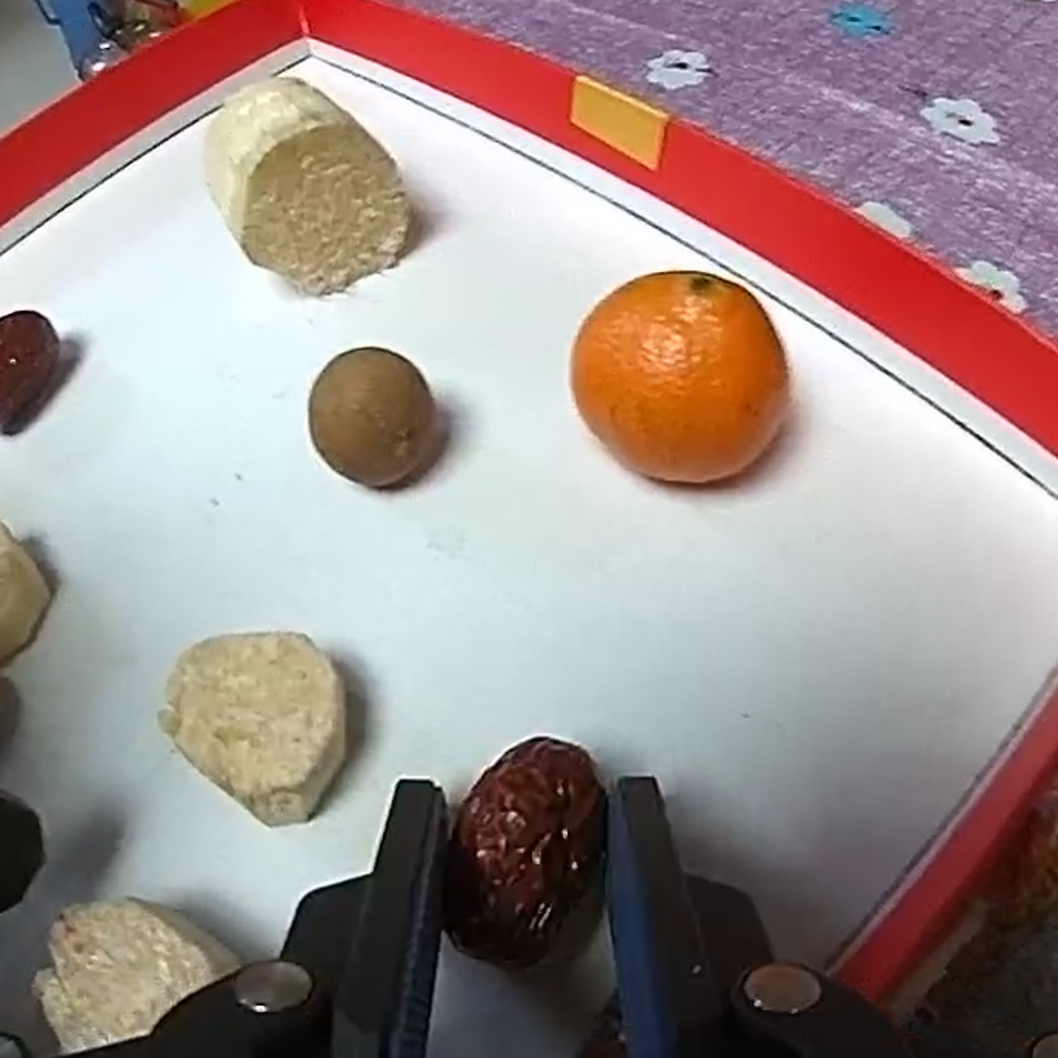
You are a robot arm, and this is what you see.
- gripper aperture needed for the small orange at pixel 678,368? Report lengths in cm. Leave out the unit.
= 3.4
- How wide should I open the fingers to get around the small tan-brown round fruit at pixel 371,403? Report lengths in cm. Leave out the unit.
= 2.1
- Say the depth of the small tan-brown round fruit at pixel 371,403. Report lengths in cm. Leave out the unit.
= 14.7
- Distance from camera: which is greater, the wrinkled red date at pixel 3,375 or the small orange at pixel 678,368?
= wrinkled red date
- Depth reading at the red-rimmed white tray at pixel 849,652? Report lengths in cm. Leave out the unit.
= 14.0
